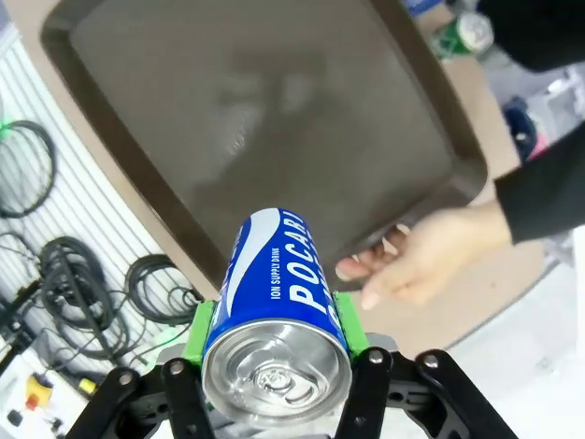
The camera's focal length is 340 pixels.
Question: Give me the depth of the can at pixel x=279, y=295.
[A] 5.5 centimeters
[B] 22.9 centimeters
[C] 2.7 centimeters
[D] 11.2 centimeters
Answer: D

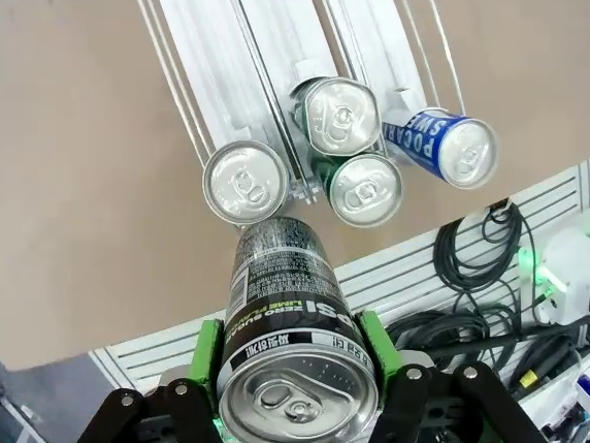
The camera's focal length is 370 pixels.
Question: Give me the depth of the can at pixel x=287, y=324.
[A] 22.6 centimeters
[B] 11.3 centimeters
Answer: B

